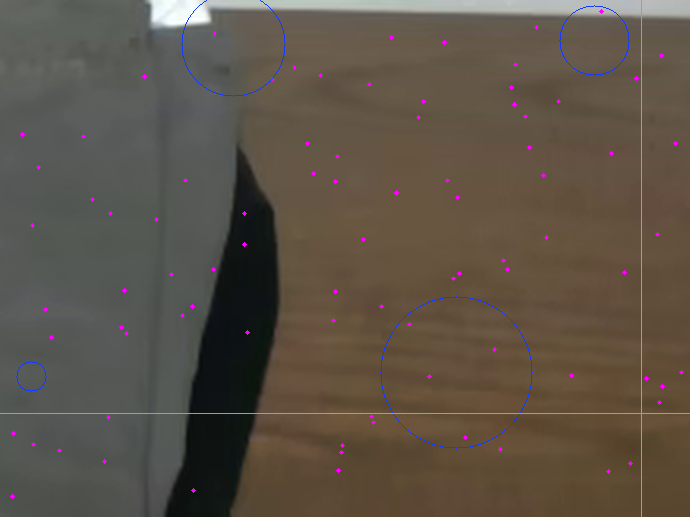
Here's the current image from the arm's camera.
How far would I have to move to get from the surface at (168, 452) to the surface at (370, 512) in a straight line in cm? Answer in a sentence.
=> That's roughly 6.8 centimetres.
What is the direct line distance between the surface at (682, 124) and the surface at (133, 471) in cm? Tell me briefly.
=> Best guess: 35.8 centimetres.
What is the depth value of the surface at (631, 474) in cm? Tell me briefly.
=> Around 33.5 centimetres.
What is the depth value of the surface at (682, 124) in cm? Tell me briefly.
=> Estimated at 52.5 centimetres.
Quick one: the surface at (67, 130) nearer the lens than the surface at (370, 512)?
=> No.
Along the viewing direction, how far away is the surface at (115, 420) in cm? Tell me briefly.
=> Around 28.5 centimetres.
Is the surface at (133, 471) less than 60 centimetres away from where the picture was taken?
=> Yes.
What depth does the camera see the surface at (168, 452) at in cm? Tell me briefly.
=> Approximately 27.8 centimetres.
